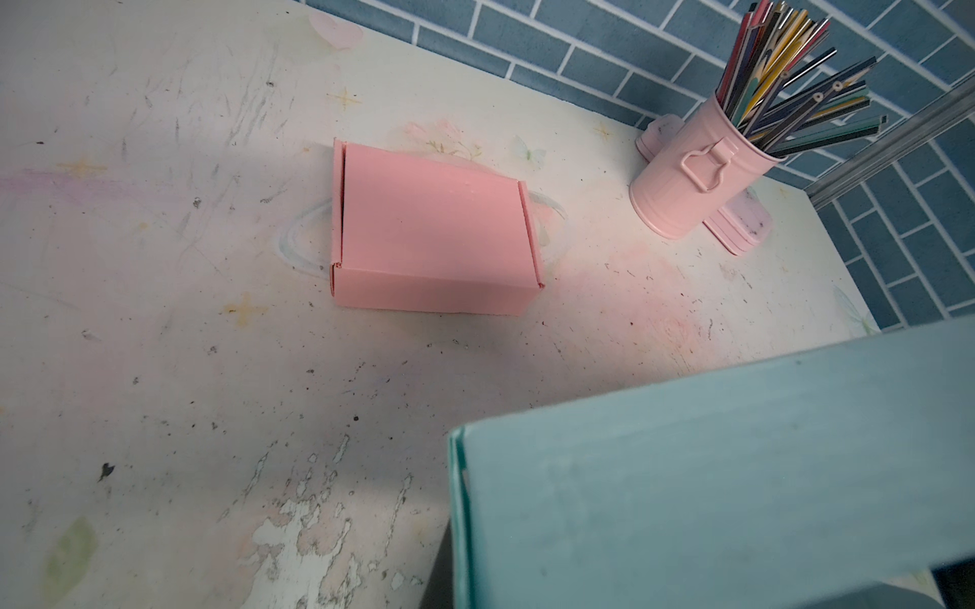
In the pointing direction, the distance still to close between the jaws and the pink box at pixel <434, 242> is 18.3 cm.
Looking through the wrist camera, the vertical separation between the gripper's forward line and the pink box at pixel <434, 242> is 3.2 cm up.
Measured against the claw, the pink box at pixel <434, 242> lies left.
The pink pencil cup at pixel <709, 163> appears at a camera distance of 34.1 cm.
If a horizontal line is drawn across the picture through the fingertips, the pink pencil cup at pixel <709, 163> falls above it.
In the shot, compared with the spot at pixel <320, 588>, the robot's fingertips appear higher.
